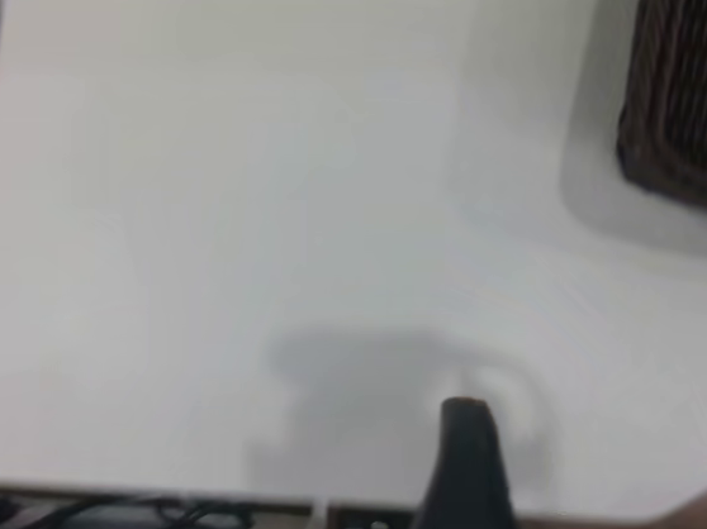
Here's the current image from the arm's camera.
The distance from the camera to point (342, 60) is 48 cm.
Point (551, 358) sits 44 cm from the camera.
The depth of point (573, 373) is 44 cm.
Point (121, 381) appears at a camera distance of 46 cm.
The Euclidean distance from point (573, 373) to point (458, 339) measures 7 cm.
The distance between the lens and point (458, 339) is 45 cm.
